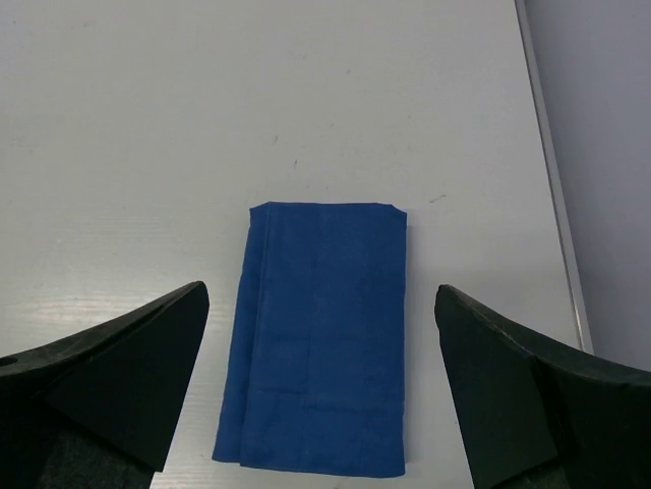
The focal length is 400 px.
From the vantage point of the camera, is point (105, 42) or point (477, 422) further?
point (105, 42)

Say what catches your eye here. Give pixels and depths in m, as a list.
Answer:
- folded royal-blue surgical kit (320, 337): 0.311 m

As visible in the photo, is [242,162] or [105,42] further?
[105,42]

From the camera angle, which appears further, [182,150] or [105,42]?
[105,42]

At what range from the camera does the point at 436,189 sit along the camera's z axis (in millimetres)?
404

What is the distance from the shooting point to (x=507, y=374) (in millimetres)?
87

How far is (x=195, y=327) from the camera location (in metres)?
0.138

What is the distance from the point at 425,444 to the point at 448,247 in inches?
6.93

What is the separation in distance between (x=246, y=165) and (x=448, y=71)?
251mm

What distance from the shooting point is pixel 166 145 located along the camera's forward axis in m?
0.410

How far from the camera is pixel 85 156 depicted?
0.402m

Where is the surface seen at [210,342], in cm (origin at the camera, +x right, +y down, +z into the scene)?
(-10.9, 8.8, 35.1)

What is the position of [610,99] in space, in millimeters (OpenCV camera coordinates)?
(276, -142, 394)

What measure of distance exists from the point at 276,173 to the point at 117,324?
1.037ft

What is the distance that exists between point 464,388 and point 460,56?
442 millimetres

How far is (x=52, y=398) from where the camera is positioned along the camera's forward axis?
69 millimetres

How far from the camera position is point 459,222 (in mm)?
394

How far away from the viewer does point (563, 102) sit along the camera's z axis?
0.460m
